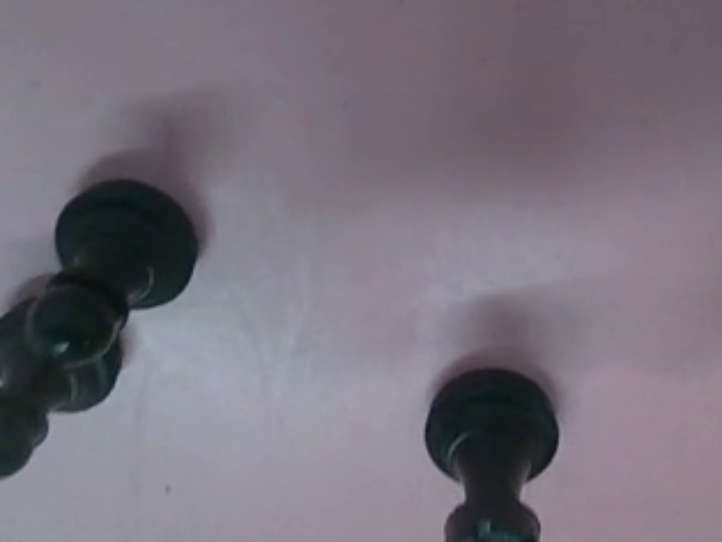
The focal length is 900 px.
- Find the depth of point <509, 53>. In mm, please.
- It's roughly 97 mm from the lens.
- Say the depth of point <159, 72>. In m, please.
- Roughly 0.104 m from the viewpoint.
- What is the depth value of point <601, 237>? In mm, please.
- Somewhere near 106 mm.
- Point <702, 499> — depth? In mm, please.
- Its depth is about 123 mm.
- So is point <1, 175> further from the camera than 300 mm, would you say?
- No
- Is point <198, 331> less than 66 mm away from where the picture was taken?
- No
